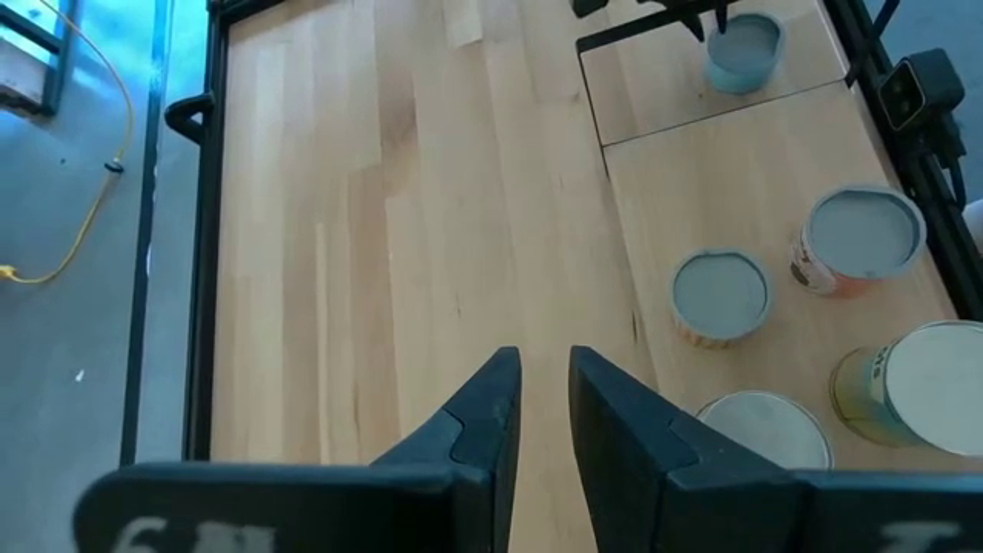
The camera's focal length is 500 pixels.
Laterally, the can near (857, 245) lies away from the gripper tips by 221 millimeters right.
The estimated depth of the can near (857, 245) from the camera is 316 millimeters.
